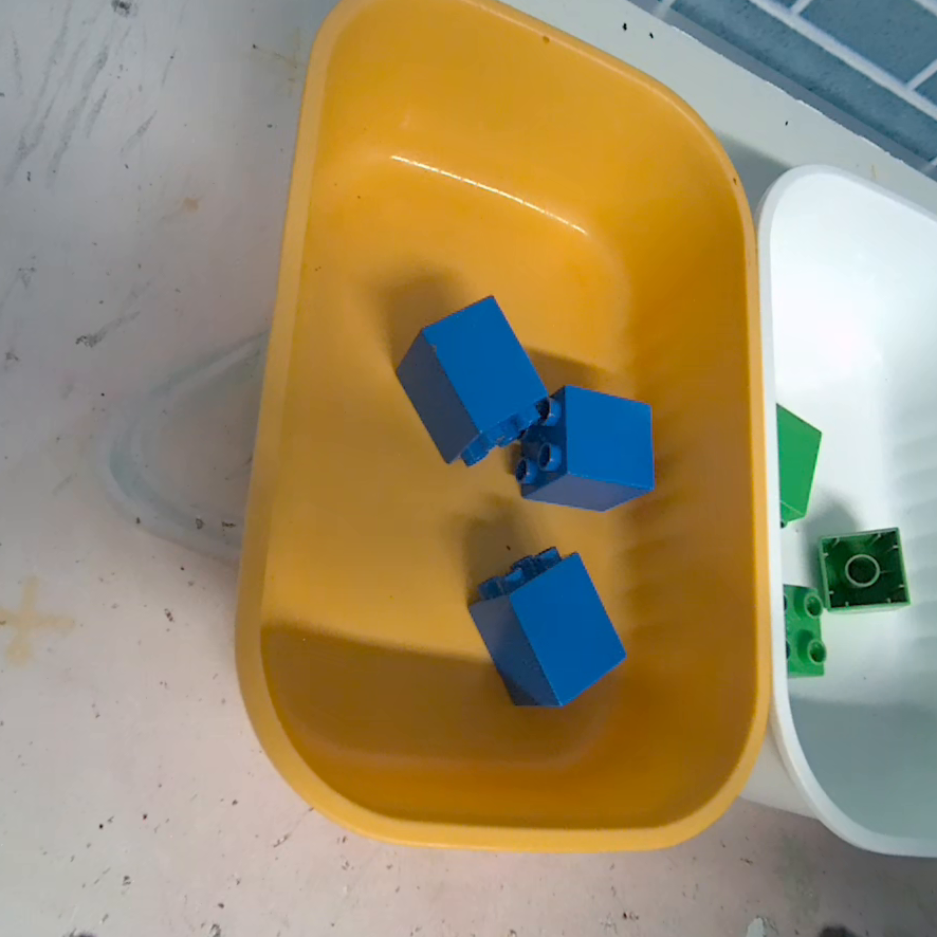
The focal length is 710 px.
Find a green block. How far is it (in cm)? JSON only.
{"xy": [863, 557], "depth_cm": 31.6}
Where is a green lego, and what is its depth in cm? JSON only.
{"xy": [813, 663], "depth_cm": 26.2}
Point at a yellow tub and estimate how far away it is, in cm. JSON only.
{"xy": [503, 165], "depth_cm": 28.4}
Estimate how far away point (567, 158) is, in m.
0.281
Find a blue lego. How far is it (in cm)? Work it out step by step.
Position in the image: (538, 614)
Edges: (492, 656), (602, 603)
Span in the image = √((602 − 492)² + (656 − 603)²) = 122 px
Real span ≈ 4.2 cm
Depth = focal length × real span / span in the image = 710 × 4.2 / 122 = 24.4 cm
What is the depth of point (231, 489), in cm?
23.9
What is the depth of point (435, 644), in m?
0.252
